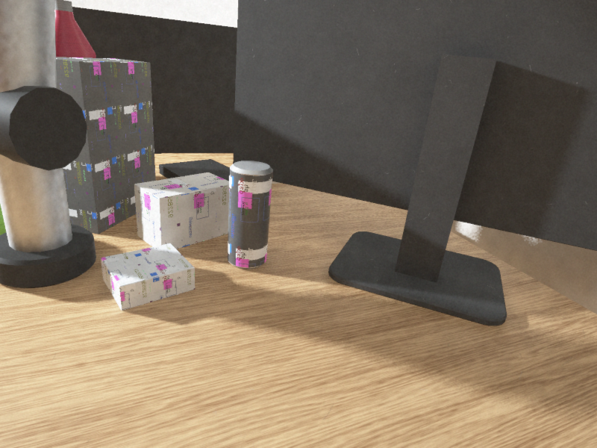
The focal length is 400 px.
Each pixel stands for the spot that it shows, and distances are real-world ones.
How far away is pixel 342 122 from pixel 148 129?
1.068 feet

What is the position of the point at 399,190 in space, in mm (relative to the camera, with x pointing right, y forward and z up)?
(133, 521, 45)

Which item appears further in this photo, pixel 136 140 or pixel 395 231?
pixel 395 231

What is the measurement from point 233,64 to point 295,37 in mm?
671

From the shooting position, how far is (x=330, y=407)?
0.327m

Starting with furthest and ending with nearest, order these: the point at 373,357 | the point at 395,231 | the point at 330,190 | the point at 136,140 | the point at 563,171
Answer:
1. the point at 395,231
2. the point at 136,140
3. the point at 330,190
4. the point at 563,171
5. the point at 373,357

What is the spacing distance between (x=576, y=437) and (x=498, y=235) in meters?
0.424

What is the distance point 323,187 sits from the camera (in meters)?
0.560

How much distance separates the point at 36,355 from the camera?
13.74 inches

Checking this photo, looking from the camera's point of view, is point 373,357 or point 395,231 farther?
point 395,231

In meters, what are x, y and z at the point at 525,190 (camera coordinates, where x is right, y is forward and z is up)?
(0.267, 0.465, 0.040)

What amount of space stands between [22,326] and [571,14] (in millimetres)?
621

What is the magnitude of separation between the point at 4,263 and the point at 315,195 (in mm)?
544

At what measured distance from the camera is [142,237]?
56.8cm

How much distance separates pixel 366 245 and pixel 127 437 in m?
0.407

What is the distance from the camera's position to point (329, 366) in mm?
370

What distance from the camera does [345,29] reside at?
18.92 inches

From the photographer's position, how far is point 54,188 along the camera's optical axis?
1.425ft

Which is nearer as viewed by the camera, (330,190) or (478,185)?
(478,185)

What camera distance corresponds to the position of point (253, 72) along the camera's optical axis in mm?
542

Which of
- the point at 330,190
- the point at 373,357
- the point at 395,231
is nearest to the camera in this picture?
the point at 373,357

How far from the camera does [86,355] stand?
355mm

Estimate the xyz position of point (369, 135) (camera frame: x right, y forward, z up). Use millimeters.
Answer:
(91, 512, 114)
